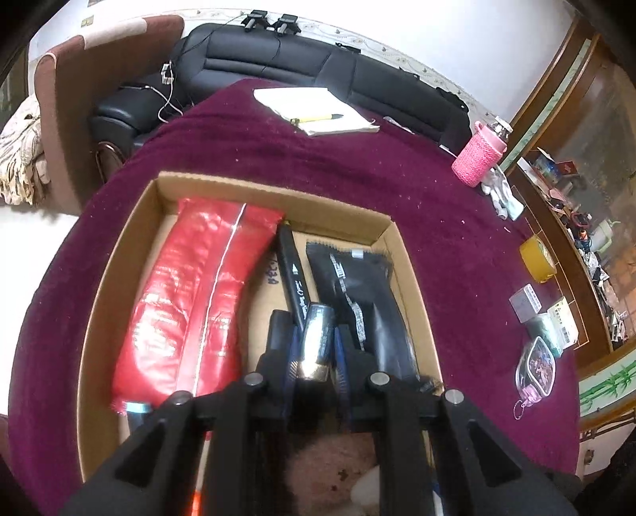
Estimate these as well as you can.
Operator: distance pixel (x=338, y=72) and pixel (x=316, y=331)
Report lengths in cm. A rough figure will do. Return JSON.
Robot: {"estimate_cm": 135}
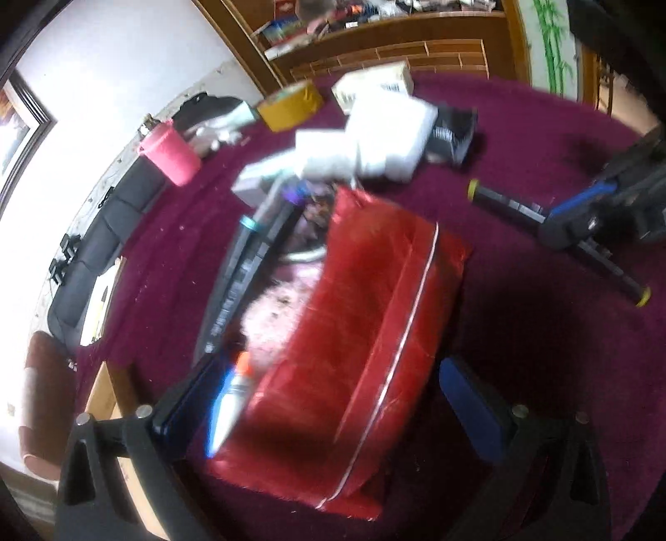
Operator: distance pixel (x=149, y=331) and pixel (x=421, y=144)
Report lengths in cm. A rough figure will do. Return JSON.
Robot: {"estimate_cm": 34}
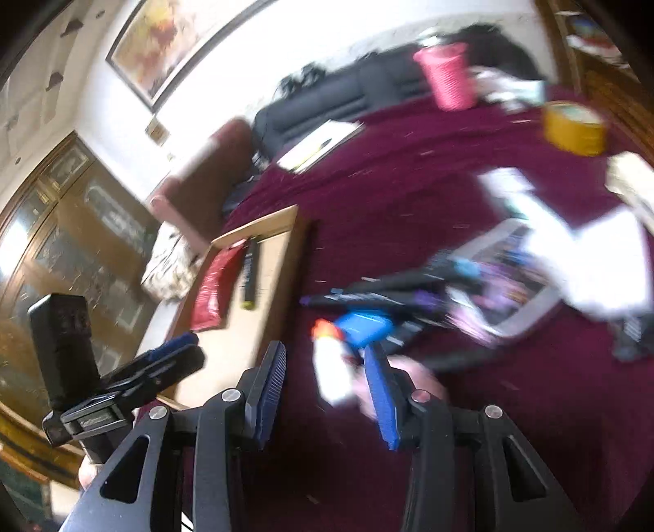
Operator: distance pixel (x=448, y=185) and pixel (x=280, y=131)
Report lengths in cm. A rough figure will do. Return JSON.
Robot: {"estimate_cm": 150}
